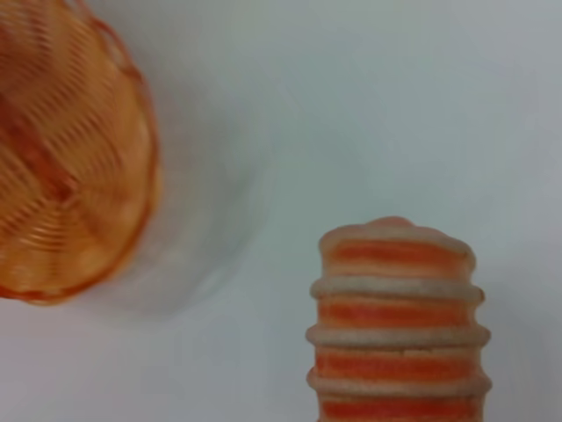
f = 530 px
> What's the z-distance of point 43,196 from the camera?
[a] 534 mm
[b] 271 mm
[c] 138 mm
b
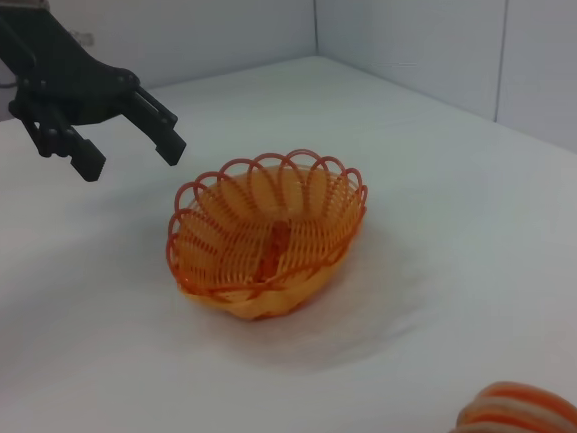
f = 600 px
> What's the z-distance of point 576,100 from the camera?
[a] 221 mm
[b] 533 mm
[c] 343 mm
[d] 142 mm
b
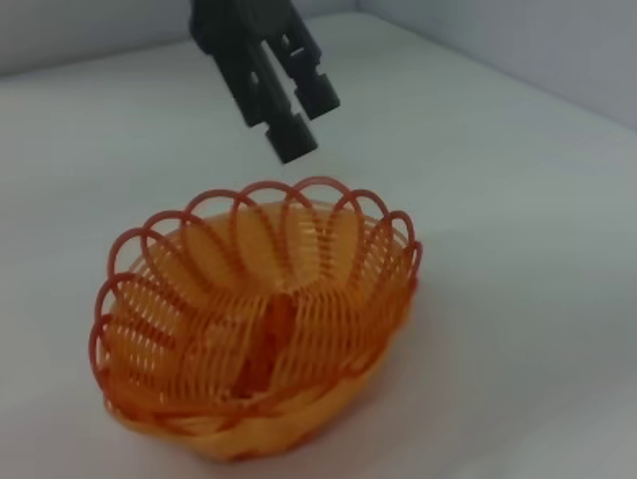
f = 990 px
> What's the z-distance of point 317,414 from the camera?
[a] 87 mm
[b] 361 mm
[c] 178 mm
b
